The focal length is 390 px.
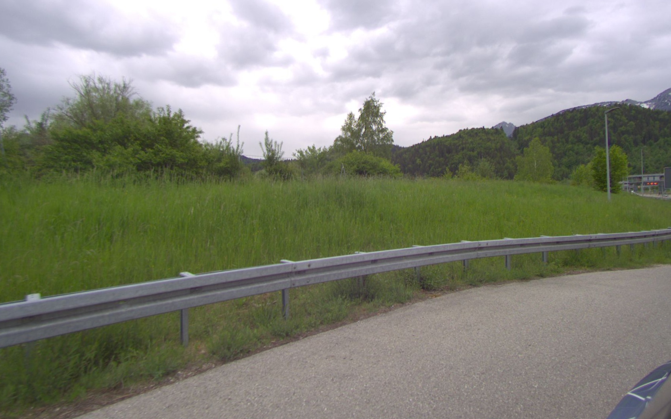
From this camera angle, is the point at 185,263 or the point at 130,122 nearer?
the point at 185,263

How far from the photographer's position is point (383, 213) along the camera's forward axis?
1066cm

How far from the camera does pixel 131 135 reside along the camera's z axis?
12610 millimetres

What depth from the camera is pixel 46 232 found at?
5819mm

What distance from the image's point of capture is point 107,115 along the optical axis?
13.5 metres

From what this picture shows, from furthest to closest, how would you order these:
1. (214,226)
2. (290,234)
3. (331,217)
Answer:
1. (331,217)
2. (290,234)
3. (214,226)

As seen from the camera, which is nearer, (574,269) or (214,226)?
(214,226)

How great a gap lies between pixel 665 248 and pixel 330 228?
1030cm

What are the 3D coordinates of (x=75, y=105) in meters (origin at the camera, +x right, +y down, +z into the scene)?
(-8.57, -3.30, 12.63)

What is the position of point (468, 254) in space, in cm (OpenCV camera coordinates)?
(231, 76, 696)

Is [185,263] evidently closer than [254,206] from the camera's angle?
Yes

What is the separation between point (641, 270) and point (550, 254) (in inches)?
68.6

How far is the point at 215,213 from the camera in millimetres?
7777

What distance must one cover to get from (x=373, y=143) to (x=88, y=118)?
114ft

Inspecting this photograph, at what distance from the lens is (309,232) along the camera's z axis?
8611 mm

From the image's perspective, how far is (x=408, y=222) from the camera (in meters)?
10.3

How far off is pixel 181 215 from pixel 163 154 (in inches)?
234

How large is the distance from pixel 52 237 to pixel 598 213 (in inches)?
737

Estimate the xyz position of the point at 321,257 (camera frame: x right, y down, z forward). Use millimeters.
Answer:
(-284, 932, 7921)

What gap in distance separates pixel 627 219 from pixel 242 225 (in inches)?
652

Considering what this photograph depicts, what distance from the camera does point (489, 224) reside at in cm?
1156

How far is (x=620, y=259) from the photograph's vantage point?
31.7ft

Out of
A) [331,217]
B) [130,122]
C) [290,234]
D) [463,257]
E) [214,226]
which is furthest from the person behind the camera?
[130,122]
